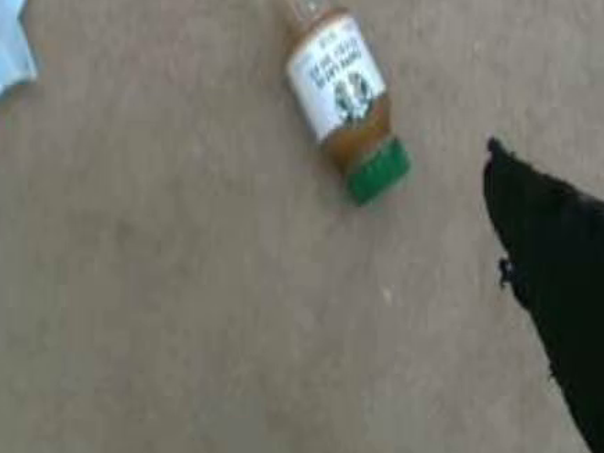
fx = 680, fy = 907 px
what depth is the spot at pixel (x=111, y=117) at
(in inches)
16.9in

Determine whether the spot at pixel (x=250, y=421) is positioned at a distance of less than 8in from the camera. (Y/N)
N

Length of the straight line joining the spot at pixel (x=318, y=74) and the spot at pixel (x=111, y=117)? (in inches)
5.3in

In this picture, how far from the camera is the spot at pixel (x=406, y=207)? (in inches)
19.1in

